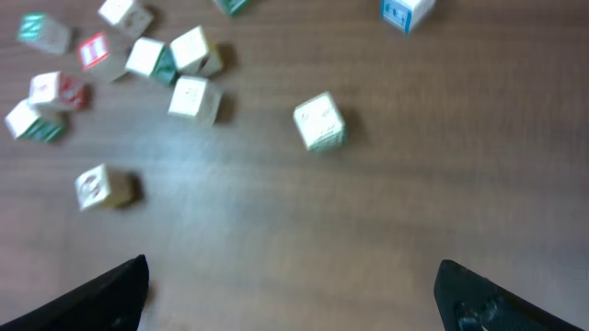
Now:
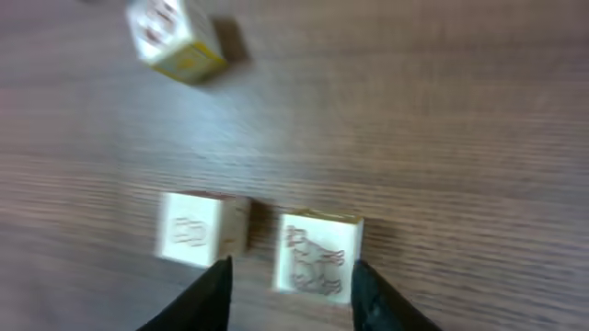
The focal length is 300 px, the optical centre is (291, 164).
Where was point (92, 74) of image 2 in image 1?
[54, 192]
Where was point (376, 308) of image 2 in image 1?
on the gripper
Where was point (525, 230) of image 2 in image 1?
[267, 303]
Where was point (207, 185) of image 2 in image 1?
hidden
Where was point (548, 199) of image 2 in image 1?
[277, 288]
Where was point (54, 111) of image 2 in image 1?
[26, 214]
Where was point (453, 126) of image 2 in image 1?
[240, 248]
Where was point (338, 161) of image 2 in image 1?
[188, 262]
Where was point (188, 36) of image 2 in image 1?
[107, 195]
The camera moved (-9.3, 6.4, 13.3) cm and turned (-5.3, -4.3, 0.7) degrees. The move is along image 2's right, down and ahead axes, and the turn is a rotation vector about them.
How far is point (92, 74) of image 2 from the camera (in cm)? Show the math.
Match in image 1: (54, 192)
Lens distortion: small
With the camera's turn undone = (54, 192) rotated by (5.3, 4.3, -0.7) degrees = (90, 166)
Disparity in y = 166 - 74 = 92 px
Pixels from centre = 166 - 164 = 2 px
Depth = (focal length * move down - pixels from centre * move ahead) / disparity = (300 * 6.4 - 2 * 13.3) / 92 = (1920 - 26.6) / 92 = 1893.4 / 92 = 20.6 cm
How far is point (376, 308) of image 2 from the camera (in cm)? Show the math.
Match in image 1: it moves with the camera, so can't triangulate
Depth ≈ 6.8 cm
